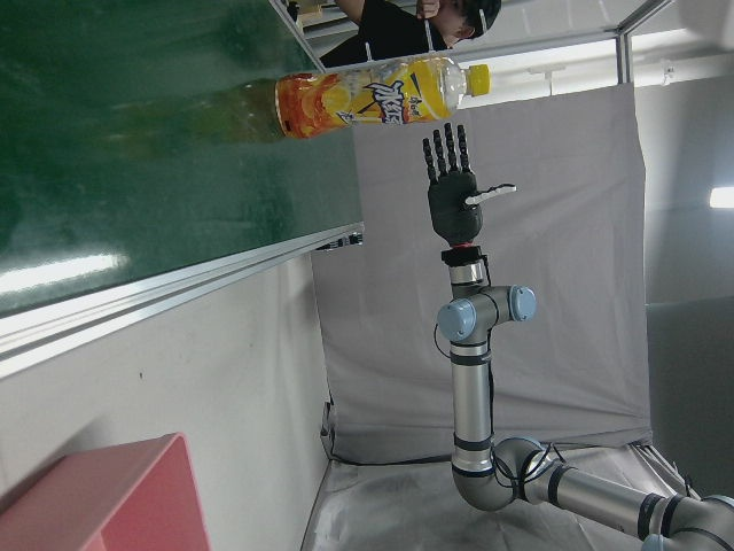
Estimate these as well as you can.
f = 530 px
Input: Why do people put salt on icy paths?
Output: To melt the ice
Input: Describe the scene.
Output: The view is turned sideways, showing a robot arm with a black five-fingered hand in front of grey curtains. A drink bottle with a yellow cap stands on a shiny green surface, and a pink object is in a lower corner. A person in a dark top is partly visible in the background.
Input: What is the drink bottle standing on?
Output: A shiny green surface
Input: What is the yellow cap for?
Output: It closes the bottle so the drink doesn't spill.
Input: Can you see whether the bottle at (367, 101) or point (467, 417) is farther from the camera?
Output: point (467, 417)
Input: Is point (361, 448) nearer to the camera than point (15, 37), or the other way round?
Output: point (15, 37)
